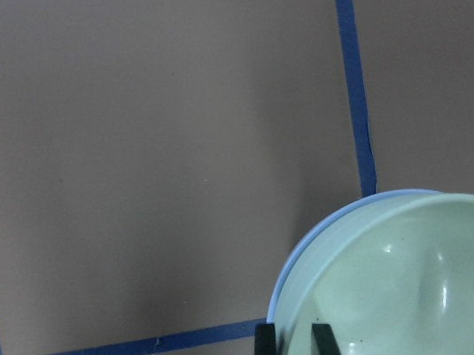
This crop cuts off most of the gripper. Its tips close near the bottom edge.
From the current fingertip position, the green bowl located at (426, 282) is reached by moving 7.5 cm right, 0.7 cm up and 6.1 cm forward.
